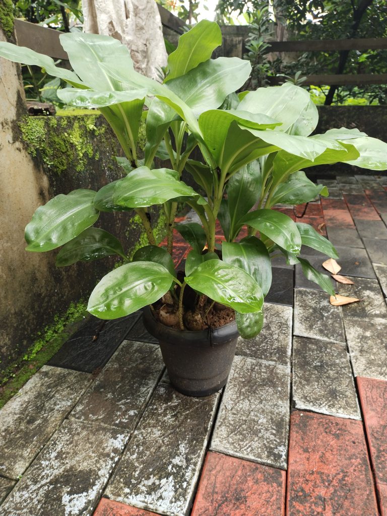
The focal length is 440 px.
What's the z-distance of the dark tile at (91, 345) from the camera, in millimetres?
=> It's 1162mm away.
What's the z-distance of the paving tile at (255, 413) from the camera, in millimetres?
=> It's 953mm away.
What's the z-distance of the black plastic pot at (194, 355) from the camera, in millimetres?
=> It's 928mm away.
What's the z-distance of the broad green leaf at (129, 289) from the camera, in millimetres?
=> It's 759mm away.
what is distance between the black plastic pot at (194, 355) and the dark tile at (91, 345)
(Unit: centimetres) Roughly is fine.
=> It comes to 36cm.
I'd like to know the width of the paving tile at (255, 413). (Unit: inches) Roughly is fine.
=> I'd estimate 6in.
